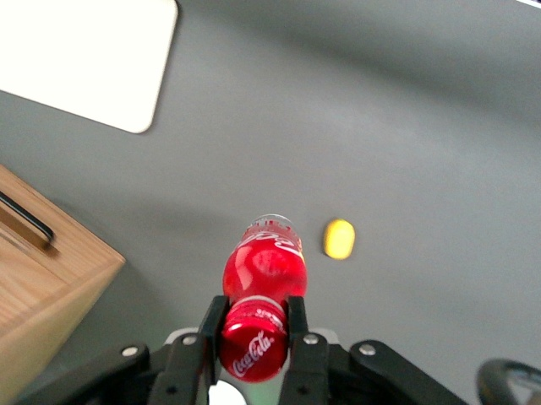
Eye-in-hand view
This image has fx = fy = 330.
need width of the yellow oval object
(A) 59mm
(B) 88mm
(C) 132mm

A

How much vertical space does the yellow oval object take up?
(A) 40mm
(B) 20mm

A

